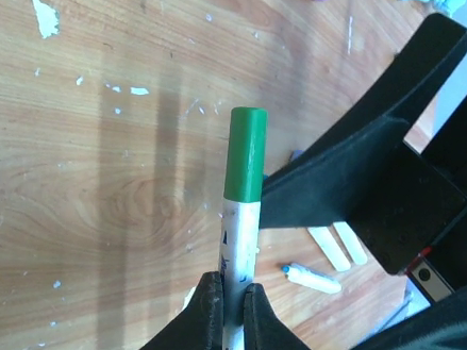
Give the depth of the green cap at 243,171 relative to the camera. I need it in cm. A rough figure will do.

13 centimeters.

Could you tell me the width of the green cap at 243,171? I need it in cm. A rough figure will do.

Something like 1 centimeter.

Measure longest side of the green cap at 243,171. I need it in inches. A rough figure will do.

Looks like 1 inch.

